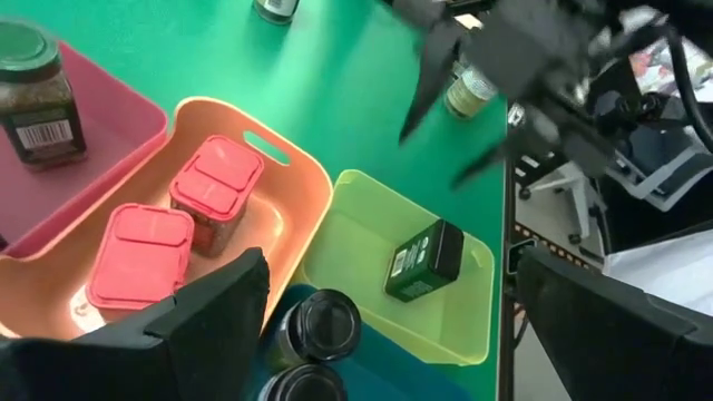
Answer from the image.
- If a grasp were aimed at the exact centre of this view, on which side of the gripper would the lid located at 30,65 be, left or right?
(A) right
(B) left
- B
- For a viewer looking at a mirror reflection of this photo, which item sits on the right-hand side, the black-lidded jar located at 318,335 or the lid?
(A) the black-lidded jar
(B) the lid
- B
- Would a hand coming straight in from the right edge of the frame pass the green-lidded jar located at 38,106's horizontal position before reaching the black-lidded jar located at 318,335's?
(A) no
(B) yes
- A
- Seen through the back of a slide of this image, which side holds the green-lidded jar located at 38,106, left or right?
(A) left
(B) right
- B
